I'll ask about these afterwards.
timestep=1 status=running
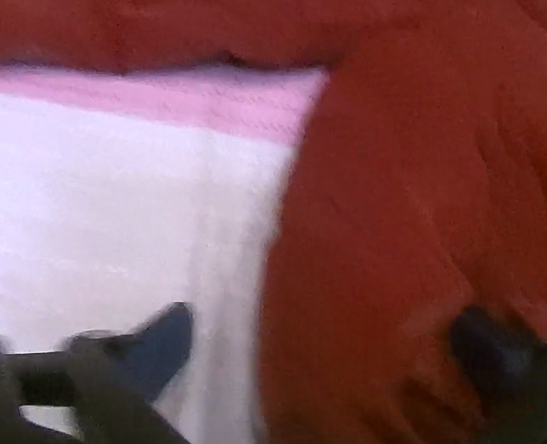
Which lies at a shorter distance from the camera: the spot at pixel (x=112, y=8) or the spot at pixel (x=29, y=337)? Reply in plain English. For the spot at pixel (x=112, y=8) versus the spot at pixel (x=29, y=337), closer to the camera is the spot at pixel (x=29, y=337).
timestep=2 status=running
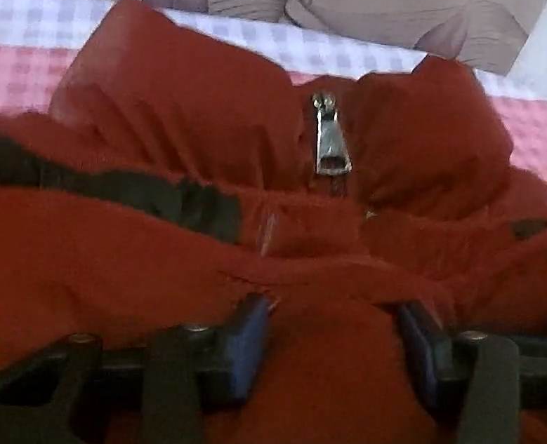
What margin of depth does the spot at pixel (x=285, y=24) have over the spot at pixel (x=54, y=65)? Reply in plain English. With the spot at pixel (x=54, y=65) set to zero depth, the spot at pixel (x=285, y=24) sits at 4.3 inches.
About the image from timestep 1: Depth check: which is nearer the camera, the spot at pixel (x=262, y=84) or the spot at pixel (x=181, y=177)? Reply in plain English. From the camera's viewpoint, the closer of the spot at pixel (x=262, y=84) and the spot at pixel (x=181, y=177) is the spot at pixel (x=181, y=177).
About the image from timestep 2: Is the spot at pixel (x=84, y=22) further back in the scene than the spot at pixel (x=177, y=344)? Yes.
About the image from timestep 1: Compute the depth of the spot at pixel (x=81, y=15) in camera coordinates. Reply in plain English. The camera's distance to the spot at pixel (x=81, y=15) comes out to 10.9 inches.
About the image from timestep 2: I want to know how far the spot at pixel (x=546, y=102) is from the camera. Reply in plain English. The estimated depth of the spot at pixel (x=546, y=102) from the camera is 19.8 inches.
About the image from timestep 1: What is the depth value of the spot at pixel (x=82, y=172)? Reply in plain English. The camera sees the spot at pixel (x=82, y=172) at a depth of 9.9 inches.
